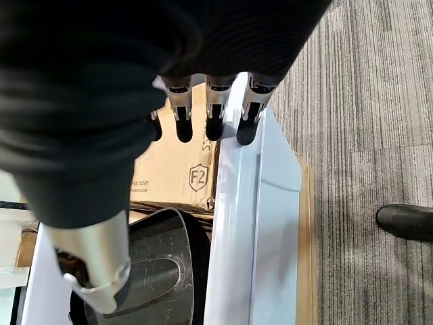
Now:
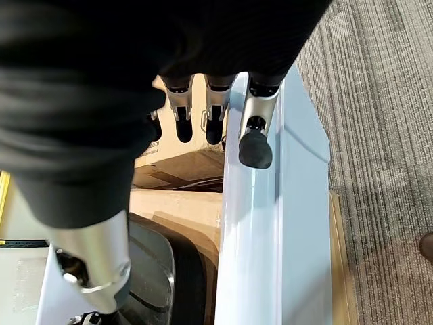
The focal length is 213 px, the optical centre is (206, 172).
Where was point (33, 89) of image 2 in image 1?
on the gripper
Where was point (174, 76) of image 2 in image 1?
on the gripper
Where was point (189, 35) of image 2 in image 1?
on the gripper
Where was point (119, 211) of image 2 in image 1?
on the gripper
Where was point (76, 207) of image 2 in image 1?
on the gripper
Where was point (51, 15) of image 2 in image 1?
on the gripper
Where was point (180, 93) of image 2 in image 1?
on the gripper
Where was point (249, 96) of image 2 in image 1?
on the gripper
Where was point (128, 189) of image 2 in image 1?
on the gripper
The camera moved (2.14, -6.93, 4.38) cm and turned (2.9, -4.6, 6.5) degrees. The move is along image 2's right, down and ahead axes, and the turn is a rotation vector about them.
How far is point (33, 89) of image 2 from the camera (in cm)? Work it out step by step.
In image 1: it moves with the camera, so can't triangulate
Depth ≈ 4.2 cm
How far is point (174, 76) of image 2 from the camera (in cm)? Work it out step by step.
In image 1: it moves with the camera, so can't triangulate
Depth ≈ 9.4 cm
